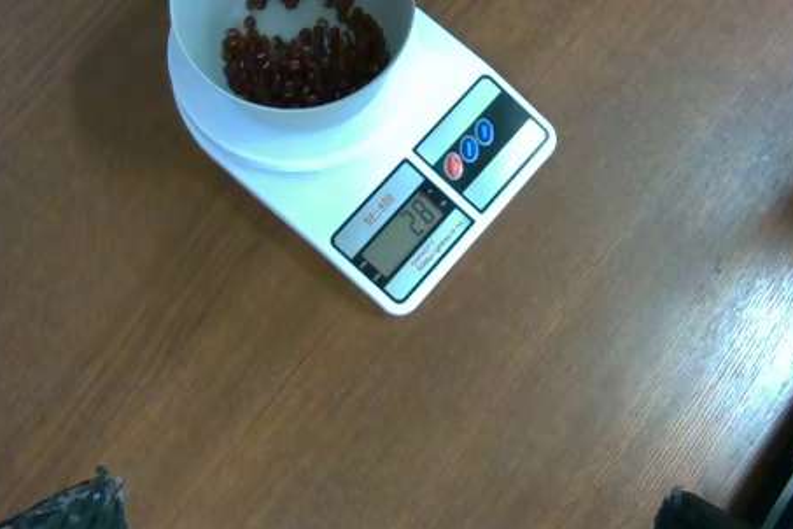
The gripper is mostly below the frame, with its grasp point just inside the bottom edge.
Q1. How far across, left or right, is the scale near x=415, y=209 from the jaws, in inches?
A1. 0.4 in to the right.

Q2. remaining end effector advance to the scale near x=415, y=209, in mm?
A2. 255 mm.

